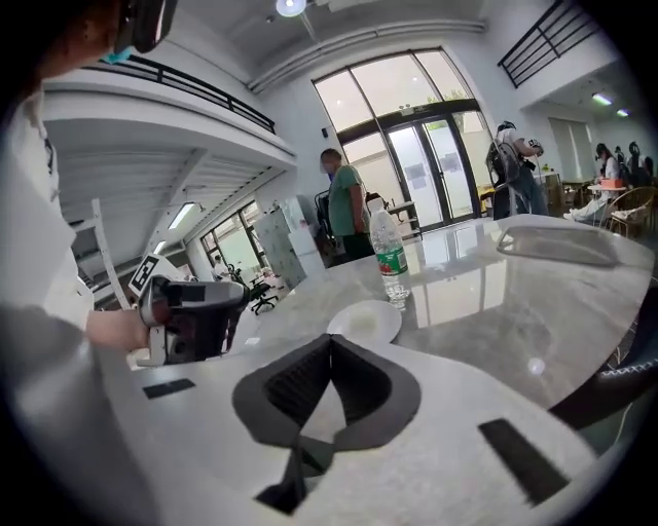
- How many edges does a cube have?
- 12 edges
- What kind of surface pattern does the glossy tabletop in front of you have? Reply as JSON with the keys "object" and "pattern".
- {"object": "tabletop", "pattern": "marbled"}
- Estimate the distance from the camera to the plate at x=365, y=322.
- 0.32 meters.
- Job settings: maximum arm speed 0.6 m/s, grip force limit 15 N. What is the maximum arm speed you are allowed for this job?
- 0.6 m/s
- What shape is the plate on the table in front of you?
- Round
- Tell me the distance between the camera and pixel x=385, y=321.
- 0.29 meters.
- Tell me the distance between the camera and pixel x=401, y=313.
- 0.30 meters.
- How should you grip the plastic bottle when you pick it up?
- Gently, around its middle, keeping it upright
